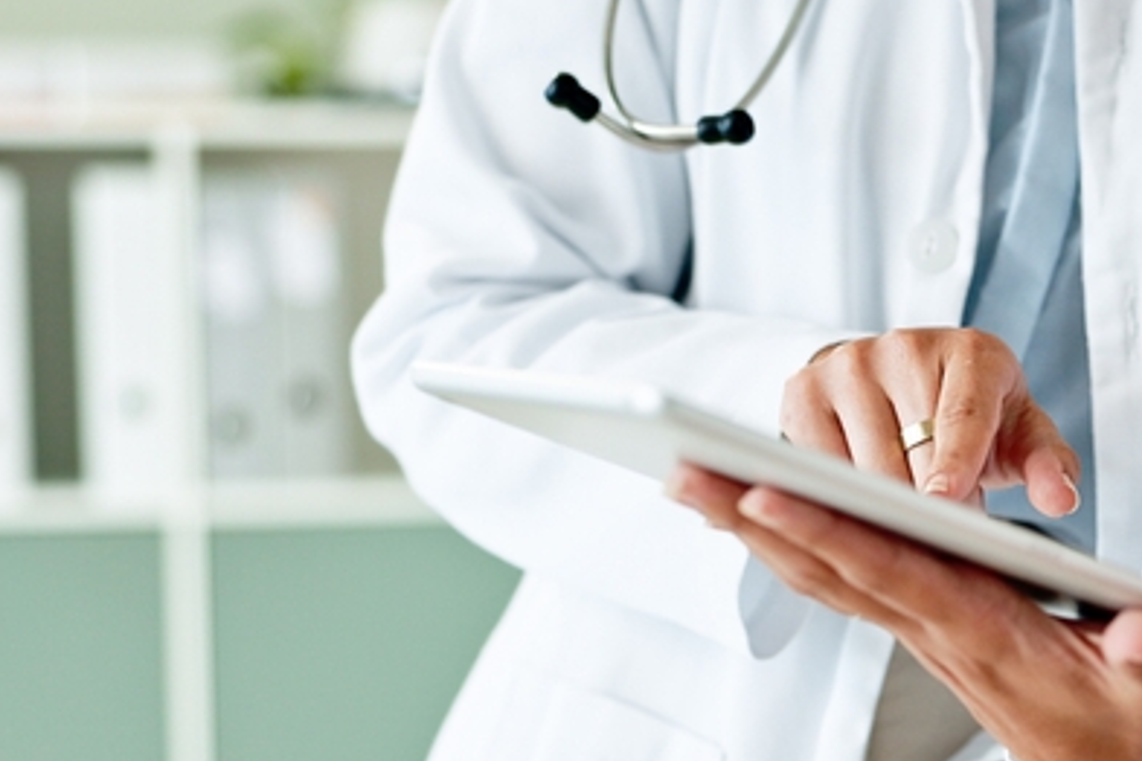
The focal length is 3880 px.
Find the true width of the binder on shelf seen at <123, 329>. 0.08 m
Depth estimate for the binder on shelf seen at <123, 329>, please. 3.61 m
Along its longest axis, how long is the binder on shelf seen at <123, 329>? 0.31 m
